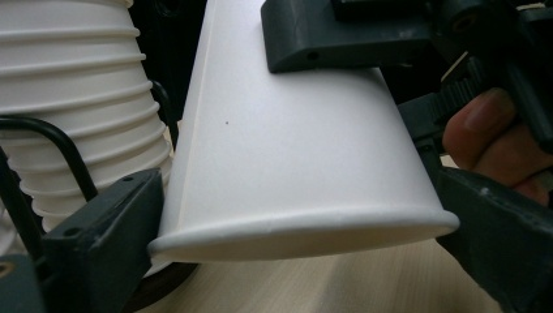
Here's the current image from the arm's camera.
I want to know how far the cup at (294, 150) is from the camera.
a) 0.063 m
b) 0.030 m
a
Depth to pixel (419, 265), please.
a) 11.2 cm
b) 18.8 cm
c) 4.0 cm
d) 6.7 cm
b
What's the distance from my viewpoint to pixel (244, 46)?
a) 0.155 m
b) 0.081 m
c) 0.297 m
b
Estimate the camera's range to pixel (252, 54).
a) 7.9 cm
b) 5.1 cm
a
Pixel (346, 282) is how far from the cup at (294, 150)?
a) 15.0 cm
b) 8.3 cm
a
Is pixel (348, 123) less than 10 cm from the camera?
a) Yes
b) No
a
